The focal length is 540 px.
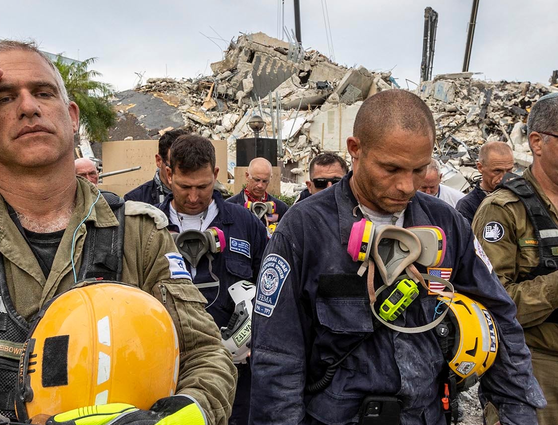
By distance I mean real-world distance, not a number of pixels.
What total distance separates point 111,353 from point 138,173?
10308 millimetres

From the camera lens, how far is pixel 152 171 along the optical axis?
1145 centimetres

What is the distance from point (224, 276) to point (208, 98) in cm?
2622

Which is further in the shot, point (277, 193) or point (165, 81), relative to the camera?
point (165, 81)

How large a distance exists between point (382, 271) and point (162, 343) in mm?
1081

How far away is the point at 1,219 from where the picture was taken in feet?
5.24

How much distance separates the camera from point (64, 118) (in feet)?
5.88

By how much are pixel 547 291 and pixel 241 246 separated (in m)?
1.85

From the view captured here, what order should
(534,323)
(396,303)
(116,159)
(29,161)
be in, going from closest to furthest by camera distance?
(29,161), (396,303), (534,323), (116,159)

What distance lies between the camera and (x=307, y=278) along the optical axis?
2.32 metres

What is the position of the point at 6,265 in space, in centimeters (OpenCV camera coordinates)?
(-85, 16, 156)

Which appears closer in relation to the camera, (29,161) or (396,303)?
(29,161)

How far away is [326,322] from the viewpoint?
2.20 m

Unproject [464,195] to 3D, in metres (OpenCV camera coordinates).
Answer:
(2.21, -0.17, 7.05)

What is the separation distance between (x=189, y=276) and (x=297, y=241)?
613mm

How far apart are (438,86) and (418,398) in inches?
997

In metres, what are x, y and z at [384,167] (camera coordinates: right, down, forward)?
(0.43, -0.18, 2.37)

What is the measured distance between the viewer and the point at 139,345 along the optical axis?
1381mm

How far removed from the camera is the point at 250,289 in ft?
11.4

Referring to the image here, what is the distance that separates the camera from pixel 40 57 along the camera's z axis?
6.01 ft

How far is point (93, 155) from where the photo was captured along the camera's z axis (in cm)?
2050

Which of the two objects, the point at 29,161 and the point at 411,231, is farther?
the point at 411,231

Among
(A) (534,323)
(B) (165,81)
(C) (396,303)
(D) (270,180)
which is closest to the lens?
(C) (396,303)
